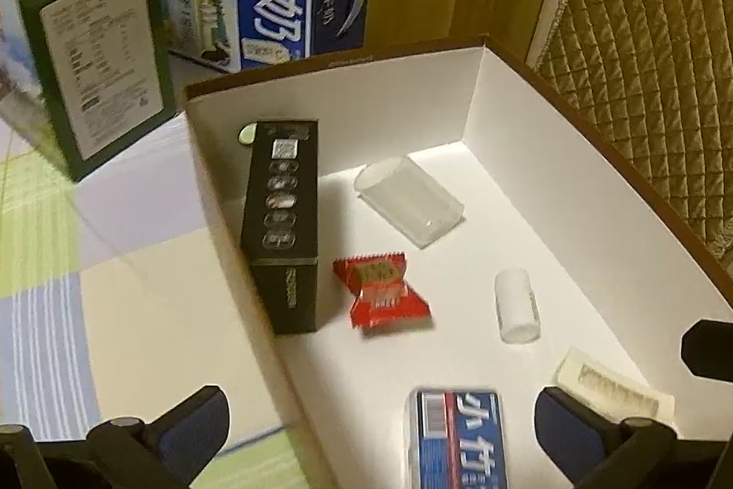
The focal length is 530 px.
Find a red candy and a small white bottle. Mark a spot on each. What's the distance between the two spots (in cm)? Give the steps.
Red candy: at (383, 290), depth ~ 33.3 cm
Small white bottle: at (516, 306), depth ~ 34.7 cm
Gap in the image plane ~ 8.9 cm
Depth gap = 34.7 - 33.3 = 1.4 cm
Straight-line distance = sqrt(gap in the image plane**2 + depth gap**2) = sqrt(8.9**2 + 1.4**2) = 9.0 cm
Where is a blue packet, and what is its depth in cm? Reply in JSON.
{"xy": [459, 450], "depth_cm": 27.5}
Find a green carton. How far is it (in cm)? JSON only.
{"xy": [99, 48], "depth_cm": 35.0}
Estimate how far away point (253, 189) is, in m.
0.310
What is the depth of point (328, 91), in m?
0.367
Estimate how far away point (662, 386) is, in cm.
32.7
